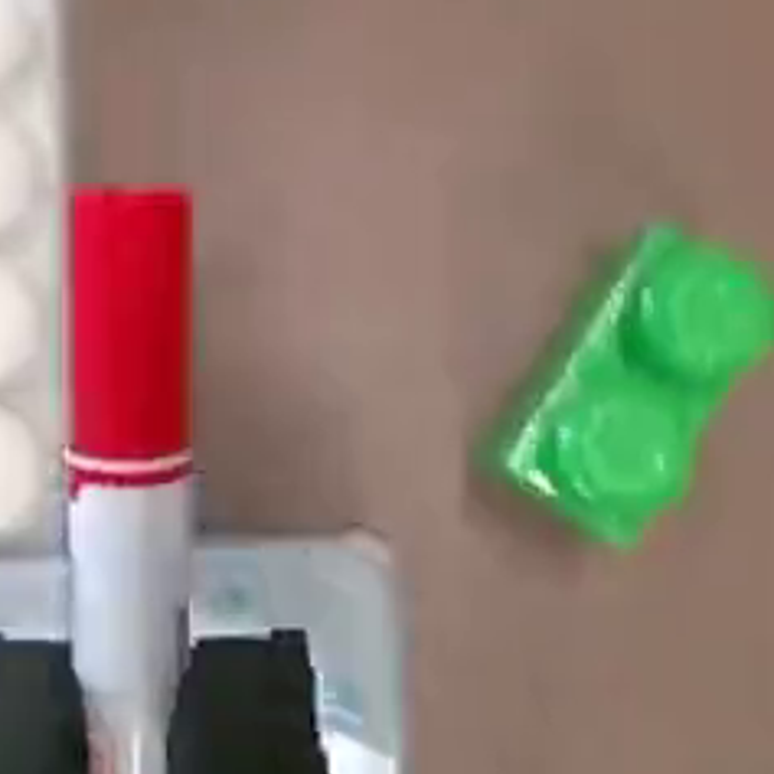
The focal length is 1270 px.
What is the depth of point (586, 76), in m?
0.307
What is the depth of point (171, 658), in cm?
13.3
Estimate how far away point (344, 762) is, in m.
0.258
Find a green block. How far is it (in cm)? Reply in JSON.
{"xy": [602, 432], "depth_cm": 24.1}
